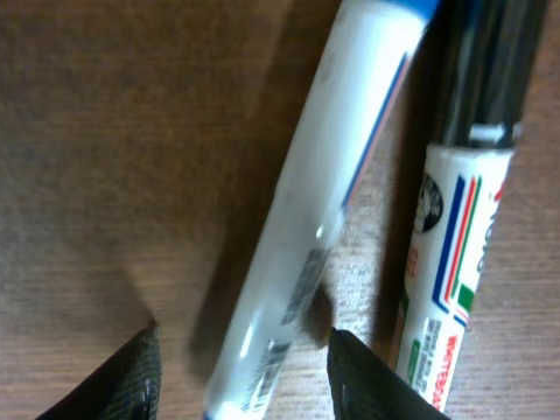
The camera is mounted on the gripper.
<question>How far into the scene is point x=282, y=216, counting from the camera, in m?</question>
<answer>Approximately 0.075 meters.</answer>
<question>Need depth of point x=37, y=63 from the camera. Give it in m.</question>
<answer>The camera is 0.067 meters from point x=37, y=63.</answer>
<question>Would you say point x=231, y=285 sits under 0.22 meters away from the camera?</question>
<answer>yes</answer>
<question>Say how far point x=231, y=285 is from point x=209, y=382. Give it in m.</question>
<answer>approx 0.026 meters</answer>
<question>How much distance separates the camera from point x=442, y=106, in m?</question>
<answer>I'd estimate 0.073 meters.</answer>
<question>If you measured straight from point x=282, y=216 to point x=65, y=324 with a ruler, what would you get, in m?</question>
<answer>I get 0.062 meters.</answer>
